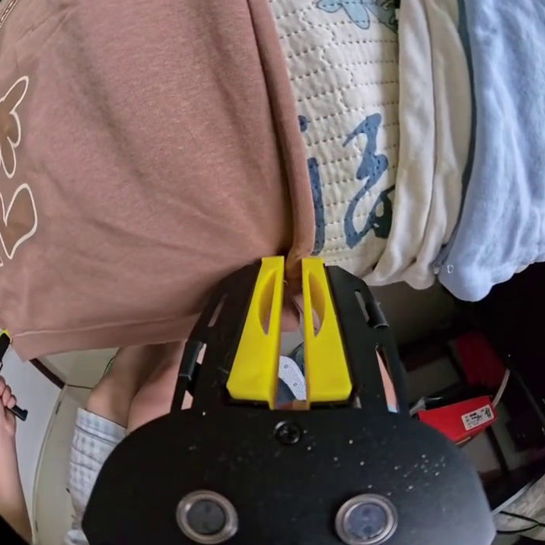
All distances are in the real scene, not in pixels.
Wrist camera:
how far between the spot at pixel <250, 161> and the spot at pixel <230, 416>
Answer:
110 mm.
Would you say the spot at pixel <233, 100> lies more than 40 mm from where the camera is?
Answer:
Yes.
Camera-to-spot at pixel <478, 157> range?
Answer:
75 mm.
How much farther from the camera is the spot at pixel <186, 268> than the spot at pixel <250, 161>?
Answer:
29 mm.
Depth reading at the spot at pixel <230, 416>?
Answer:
50 mm.
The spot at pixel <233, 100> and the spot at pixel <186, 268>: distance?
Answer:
100 mm.
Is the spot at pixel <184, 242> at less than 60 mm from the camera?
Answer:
No.
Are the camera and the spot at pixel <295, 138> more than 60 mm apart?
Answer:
Yes.
